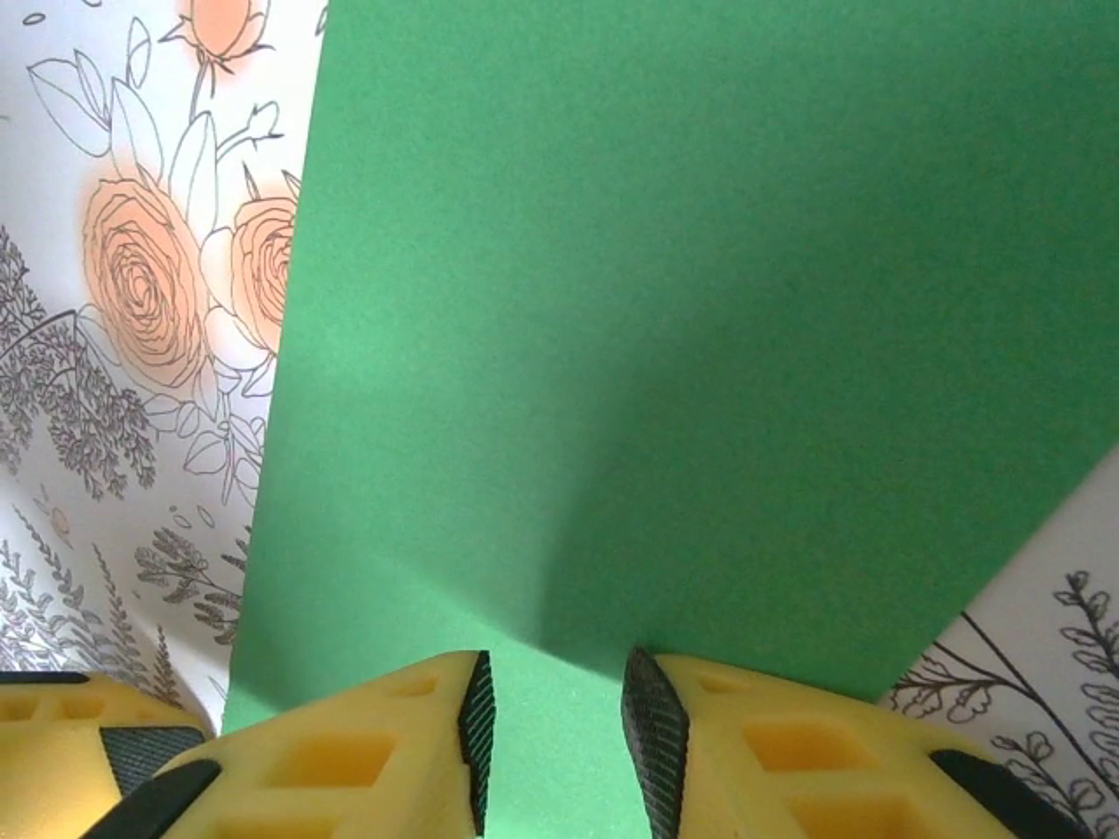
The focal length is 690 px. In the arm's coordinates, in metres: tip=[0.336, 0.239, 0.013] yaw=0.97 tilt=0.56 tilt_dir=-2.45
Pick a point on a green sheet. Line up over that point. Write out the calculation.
Green sheet: pixel (701, 332)
Spot straight below the gripper: (583, 668)
Offset right in the image ≈ 0.015 m
Offset up in the image ≈ 0.049 m
Image right, in the arm's axes = (cos(yaw), sin(yaw)) = (cos(0.97), sin(0.97)) = (0.565, 0.825)
Image up, in the arm's axes = (-sin(yaw), cos(yaw)) = (-0.825, 0.565)
Move = offset right × image right + offset up × image up = 0.015 × (0.565, 0.825) + 0.049 × (-0.825, 0.565) = (-0.032, 0.040) m
New position = tip + move = (0.336, 0.239) + (-0.032, 0.040) = (0.304, 0.279) m
Length of the move = √((-0.032)² + 0.040²) = 0.051 m
Already lined up (within 0.02 m)? 0.051 ≥ 0.02, so no
